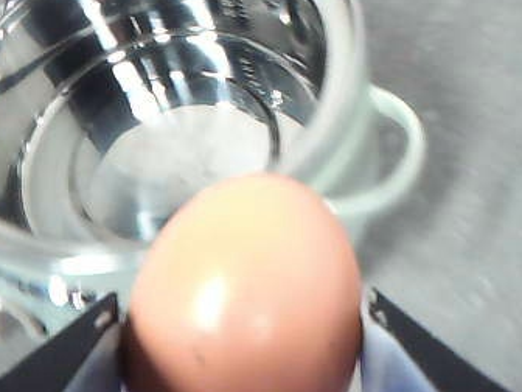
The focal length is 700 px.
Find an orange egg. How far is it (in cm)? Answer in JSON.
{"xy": [241, 344], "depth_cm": 10.5}
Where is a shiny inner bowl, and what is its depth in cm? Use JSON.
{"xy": [153, 67], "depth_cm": 46.8}
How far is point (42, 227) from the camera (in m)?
0.41
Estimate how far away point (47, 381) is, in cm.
9.3
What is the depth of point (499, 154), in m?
0.44
